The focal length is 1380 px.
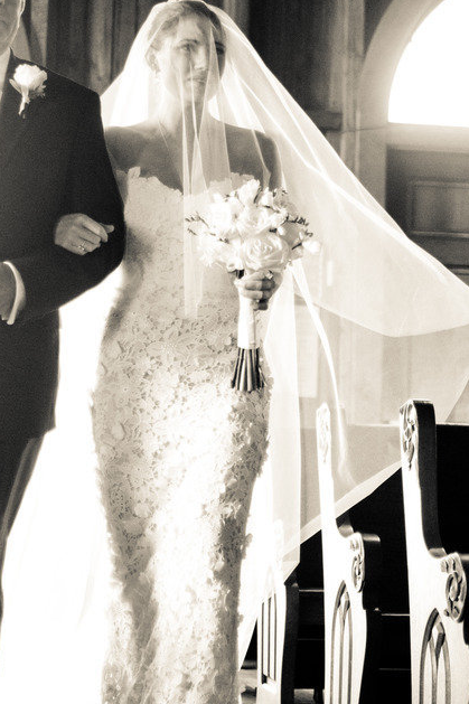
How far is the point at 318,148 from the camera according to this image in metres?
4.16

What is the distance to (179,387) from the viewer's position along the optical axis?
3.35 metres

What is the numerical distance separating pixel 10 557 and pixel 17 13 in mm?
1554

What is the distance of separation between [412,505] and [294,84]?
15.0 ft

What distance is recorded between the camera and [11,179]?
9.93ft

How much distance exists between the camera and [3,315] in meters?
2.91

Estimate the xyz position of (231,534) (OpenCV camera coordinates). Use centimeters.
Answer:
(-1, 42, 315)

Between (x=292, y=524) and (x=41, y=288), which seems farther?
(x=292, y=524)

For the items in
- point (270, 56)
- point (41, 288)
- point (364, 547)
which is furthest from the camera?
point (270, 56)

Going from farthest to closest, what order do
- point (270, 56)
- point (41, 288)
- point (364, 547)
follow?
1. point (270, 56)
2. point (364, 547)
3. point (41, 288)

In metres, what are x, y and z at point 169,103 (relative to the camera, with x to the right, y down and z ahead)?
(-0.16, -0.62, 3.47)

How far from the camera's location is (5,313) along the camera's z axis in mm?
2913

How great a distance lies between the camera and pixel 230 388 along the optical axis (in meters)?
3.25

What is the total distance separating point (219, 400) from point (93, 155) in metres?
0.64

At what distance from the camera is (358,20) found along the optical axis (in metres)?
7.47

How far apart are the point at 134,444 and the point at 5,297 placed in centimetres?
64

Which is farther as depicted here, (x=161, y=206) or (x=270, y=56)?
(x=270, y=56)

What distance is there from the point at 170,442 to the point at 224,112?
3.21 ft

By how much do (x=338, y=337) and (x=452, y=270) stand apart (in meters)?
3.66

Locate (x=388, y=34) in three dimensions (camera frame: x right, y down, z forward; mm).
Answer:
(840, -1729, 7543)

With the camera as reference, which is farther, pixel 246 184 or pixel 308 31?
pixel 308 31

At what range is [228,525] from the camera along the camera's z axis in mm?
3148

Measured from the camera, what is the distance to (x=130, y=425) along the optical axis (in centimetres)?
339
